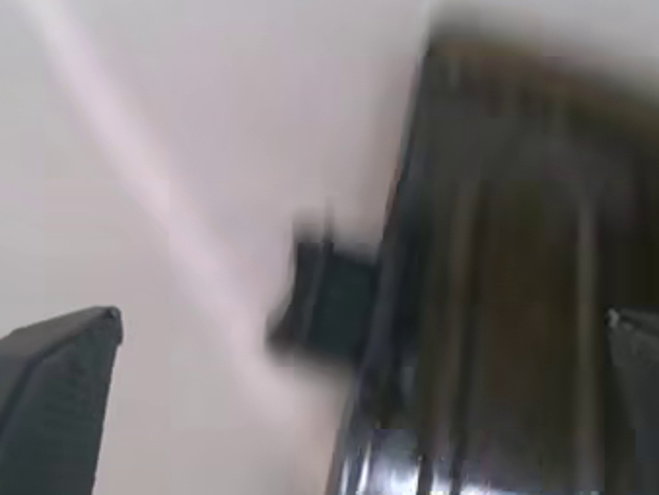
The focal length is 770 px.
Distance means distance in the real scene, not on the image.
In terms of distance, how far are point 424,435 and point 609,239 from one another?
7.6cm

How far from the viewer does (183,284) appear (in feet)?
0.544

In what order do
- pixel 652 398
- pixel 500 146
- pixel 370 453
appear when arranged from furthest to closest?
1. pixel 500 146
2. pixel 370 453
3. pixel 652 398

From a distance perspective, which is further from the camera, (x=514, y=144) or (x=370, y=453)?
(x=514, y=144)

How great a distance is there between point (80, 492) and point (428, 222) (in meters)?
0.115

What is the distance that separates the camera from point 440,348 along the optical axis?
6.45 inches

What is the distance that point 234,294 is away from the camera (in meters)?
0.167

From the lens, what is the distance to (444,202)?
186mm

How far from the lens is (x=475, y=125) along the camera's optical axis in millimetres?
203

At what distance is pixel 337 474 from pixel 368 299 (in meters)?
0.039

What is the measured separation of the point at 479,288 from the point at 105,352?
10.1cm

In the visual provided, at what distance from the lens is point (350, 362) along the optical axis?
162 mm

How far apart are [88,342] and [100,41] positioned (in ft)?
0.435

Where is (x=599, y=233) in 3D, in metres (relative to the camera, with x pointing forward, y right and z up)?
(0.193, 0.067, 0.003)

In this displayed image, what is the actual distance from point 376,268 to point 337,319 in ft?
0.050

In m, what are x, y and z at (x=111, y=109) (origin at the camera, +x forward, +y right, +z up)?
(0.188, -0.054, 0.034)

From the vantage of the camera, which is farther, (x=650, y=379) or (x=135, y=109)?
(x=135, y=109)

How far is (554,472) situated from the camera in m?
0.156

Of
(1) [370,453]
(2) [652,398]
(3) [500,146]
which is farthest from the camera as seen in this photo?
(3) [500,146]

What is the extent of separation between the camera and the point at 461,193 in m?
0.189

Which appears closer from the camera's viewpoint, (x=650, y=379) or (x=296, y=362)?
(x=650, y=379)

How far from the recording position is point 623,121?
0.731ft

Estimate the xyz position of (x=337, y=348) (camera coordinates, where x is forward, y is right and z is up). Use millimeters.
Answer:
(163, 2, -22)
